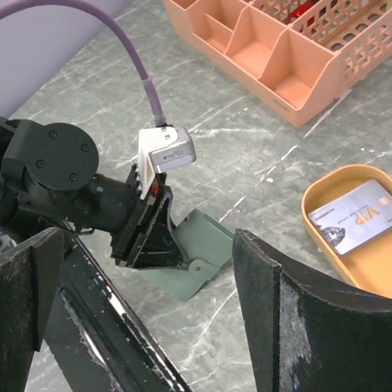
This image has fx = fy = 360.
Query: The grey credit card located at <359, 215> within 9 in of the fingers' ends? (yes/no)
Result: no
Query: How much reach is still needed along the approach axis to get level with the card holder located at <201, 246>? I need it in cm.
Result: 14.9 cm
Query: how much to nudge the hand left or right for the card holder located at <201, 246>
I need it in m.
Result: right: 0.054 m
